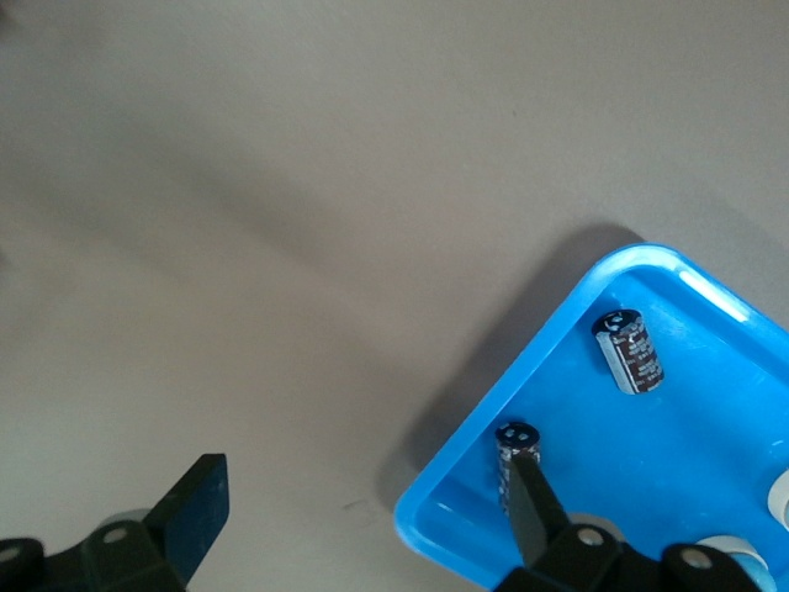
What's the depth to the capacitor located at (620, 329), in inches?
approx. 11.0 inches
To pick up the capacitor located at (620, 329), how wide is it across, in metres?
approx. 0.027 metres
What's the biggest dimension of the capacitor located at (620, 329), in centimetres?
approx. 5.1 centimetres
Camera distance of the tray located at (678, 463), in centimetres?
approx. 34.4 centimetres
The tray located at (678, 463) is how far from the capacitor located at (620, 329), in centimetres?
approx. 13.9 centimetres
